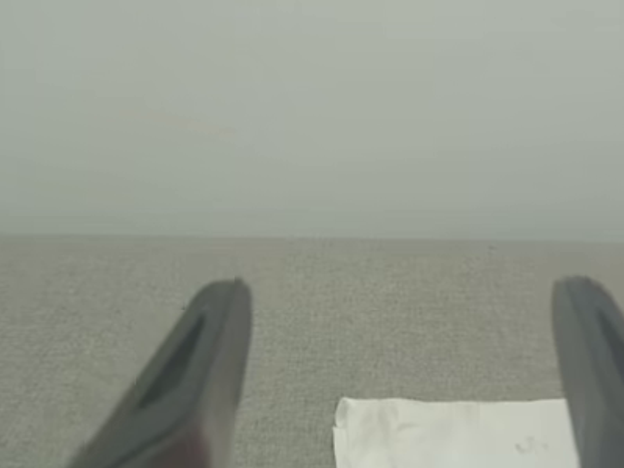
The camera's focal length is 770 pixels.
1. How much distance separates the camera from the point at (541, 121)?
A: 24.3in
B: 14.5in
A
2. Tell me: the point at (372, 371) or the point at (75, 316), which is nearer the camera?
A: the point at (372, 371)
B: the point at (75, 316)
A
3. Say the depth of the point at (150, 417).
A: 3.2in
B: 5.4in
A
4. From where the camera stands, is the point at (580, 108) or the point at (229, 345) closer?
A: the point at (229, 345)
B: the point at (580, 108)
A
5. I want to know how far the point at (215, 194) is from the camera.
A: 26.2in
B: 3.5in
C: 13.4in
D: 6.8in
A
